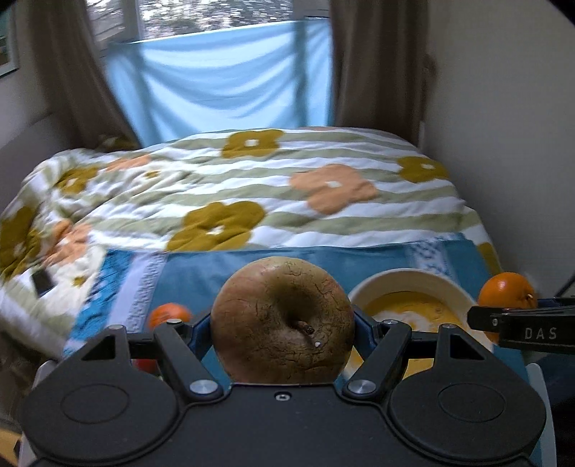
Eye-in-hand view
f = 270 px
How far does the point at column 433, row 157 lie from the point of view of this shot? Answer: Looks like 1.195m.
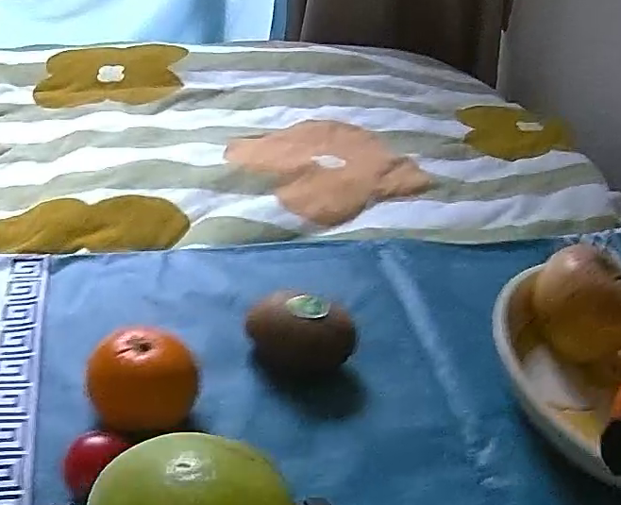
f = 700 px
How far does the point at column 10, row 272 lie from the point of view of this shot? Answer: Looks like 0.446m.
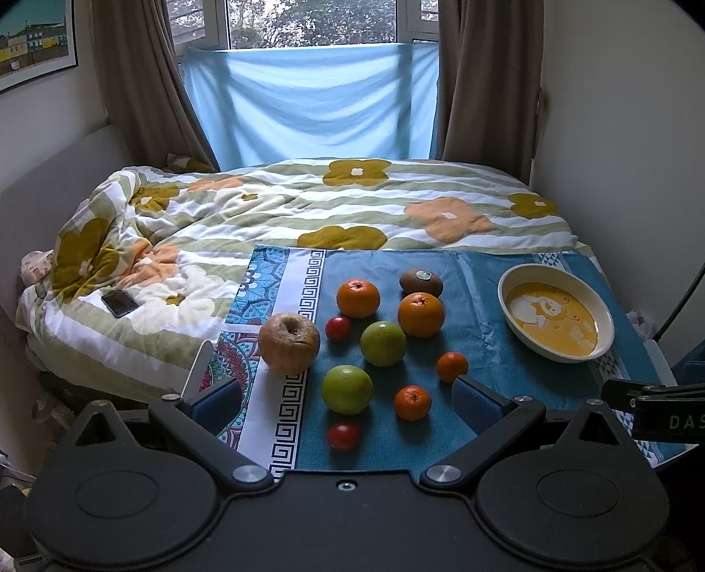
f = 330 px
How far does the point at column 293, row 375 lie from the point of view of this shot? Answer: Looks like 0.387m.
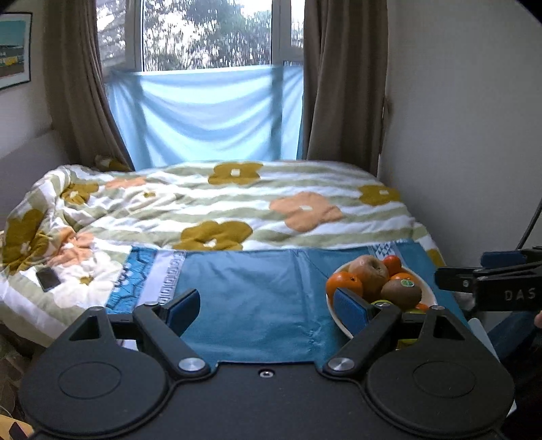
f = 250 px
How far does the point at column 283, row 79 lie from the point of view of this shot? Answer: Looks like 1.409m.
